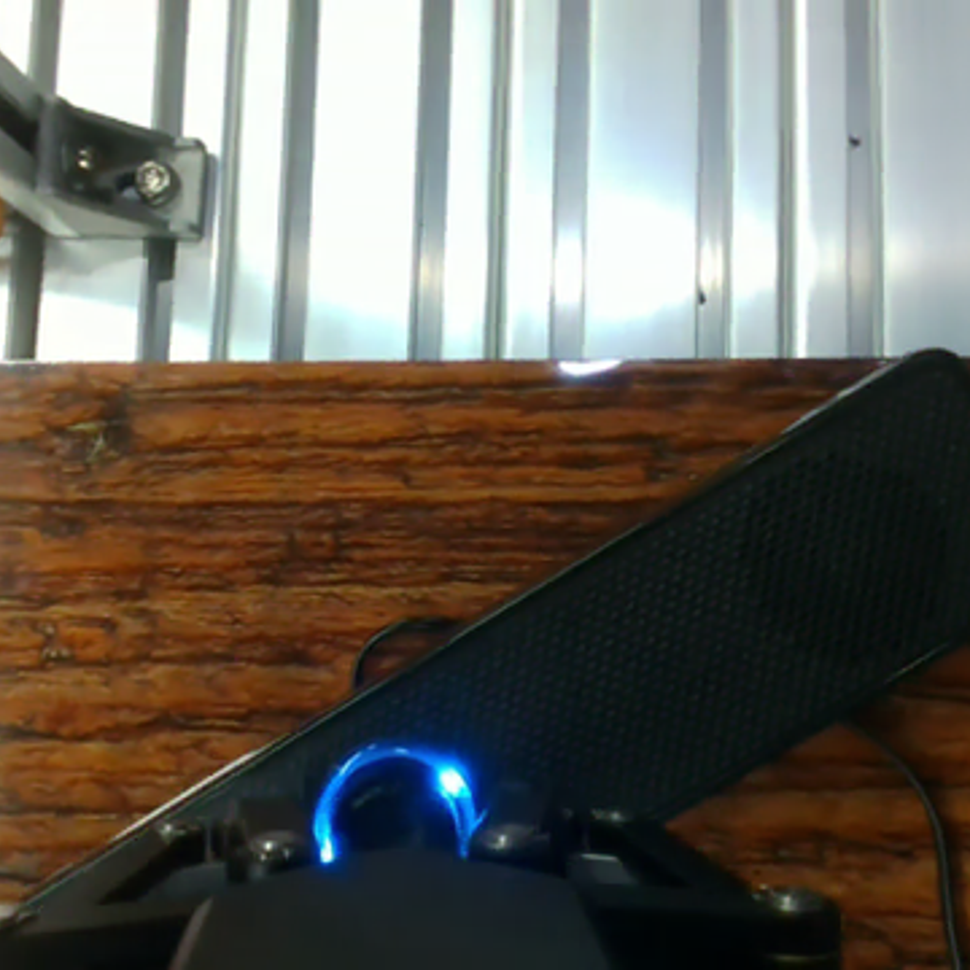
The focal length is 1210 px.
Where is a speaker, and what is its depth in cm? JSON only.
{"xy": [871, 540], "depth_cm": 26.5}
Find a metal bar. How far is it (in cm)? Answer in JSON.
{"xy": [416, 338], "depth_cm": 34.8}
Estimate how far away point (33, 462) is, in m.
0.353
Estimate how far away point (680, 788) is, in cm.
26.5
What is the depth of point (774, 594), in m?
0.266
